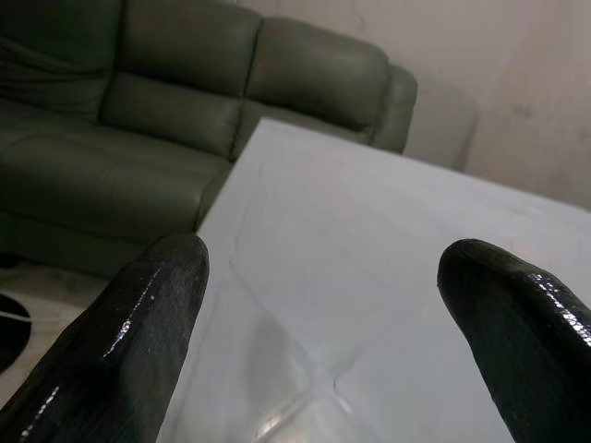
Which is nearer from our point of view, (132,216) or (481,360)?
(481,360)

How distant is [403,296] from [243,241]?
0.134m

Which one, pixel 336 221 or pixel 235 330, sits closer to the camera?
pixel 235 330

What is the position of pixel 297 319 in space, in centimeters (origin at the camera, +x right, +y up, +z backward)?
(-0.1, -6.2, -23.2)

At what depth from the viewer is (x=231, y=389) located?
0.574 ft

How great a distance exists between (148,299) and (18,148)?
3.433 ft

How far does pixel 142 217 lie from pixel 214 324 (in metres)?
0.758

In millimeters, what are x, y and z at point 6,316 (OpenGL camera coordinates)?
(-680, -224, -854)

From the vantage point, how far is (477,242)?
3.69 inches

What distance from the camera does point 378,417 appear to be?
18.5cm

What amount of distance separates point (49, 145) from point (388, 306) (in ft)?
3.170

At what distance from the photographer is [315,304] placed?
9.89 inches

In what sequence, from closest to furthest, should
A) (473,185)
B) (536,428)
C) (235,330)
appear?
1. (536,428)
2. (235,330)
3. (473,185)

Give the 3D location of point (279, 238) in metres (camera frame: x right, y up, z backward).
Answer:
(-0.017, -0.016, -0.318)

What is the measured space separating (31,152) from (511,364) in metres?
1.067

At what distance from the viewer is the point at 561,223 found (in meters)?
0.678

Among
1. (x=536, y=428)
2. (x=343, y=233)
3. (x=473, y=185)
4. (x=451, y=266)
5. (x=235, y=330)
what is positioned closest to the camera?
(x=536, y=428)

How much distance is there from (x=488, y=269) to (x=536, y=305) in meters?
0.015

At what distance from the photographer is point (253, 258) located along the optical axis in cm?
27.9

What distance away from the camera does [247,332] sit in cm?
21.0

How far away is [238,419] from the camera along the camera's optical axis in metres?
0.163

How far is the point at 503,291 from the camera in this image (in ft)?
0.244

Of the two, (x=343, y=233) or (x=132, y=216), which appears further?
(x=132, y=216)
